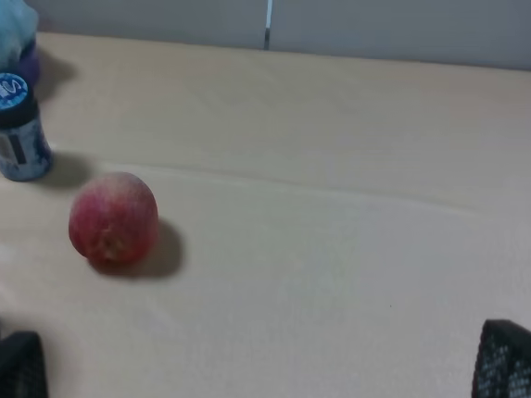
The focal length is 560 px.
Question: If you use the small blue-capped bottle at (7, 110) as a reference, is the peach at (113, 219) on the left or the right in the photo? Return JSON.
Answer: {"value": "right"}

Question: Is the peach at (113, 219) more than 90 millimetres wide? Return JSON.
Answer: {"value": false}

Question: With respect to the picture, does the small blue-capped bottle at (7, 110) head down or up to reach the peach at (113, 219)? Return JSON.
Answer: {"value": "down"}

